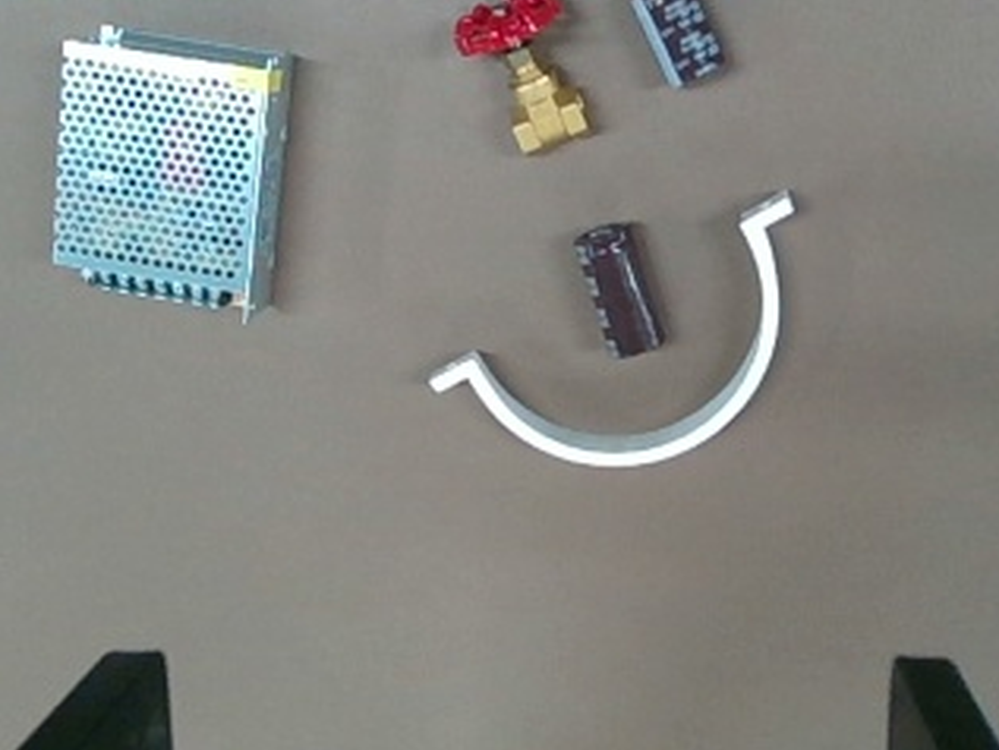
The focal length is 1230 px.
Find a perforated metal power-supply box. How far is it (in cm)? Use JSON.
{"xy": [171, 130], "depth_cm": 57.7}
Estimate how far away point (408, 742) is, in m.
0.678
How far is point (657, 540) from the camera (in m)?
0.644
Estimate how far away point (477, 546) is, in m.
0.651
